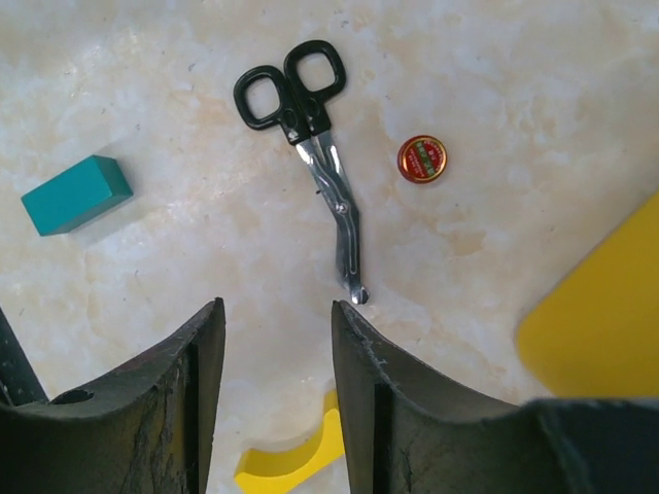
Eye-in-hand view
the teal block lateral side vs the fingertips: left
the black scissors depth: 9.6 inches
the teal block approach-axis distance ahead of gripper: 3.9 inches
